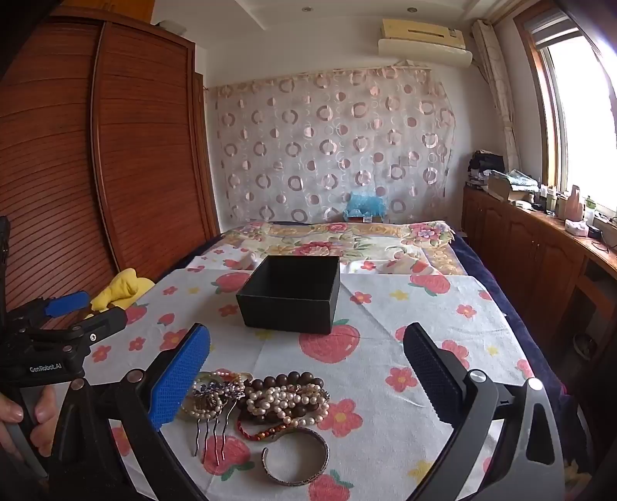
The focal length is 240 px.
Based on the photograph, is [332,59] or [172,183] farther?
[332,59]

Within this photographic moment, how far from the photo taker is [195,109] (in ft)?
3.69

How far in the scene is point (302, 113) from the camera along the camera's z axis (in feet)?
6.05

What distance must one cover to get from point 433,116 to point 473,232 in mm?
1087

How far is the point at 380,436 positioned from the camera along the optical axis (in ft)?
0.55

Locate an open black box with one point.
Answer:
(290, 295)

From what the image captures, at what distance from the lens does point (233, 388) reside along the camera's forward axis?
206 millimetres

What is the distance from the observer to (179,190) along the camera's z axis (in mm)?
1139

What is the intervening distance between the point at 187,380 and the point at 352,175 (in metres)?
2.17

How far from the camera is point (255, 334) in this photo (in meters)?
0.32

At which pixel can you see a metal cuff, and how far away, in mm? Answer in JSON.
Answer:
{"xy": [297, 457], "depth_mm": 157}

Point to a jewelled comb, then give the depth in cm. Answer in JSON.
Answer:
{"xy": [214, 412], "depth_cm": 18.3}

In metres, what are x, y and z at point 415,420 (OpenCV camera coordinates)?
(0.105, 0.156, 0.175)

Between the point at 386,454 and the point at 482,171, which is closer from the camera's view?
the point at 386,454

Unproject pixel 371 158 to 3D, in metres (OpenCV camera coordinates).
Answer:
(0.571, -0.905, 1.937)

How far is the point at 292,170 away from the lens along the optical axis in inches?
82.35

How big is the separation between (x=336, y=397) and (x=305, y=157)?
2095 mm

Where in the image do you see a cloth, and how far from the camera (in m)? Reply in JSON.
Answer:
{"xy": [385, 308], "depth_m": 0.343}

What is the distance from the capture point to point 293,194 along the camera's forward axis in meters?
2.19

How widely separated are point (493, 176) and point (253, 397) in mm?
1962

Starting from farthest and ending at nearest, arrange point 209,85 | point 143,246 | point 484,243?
point 209,85 → point 484,243 → point 143,246
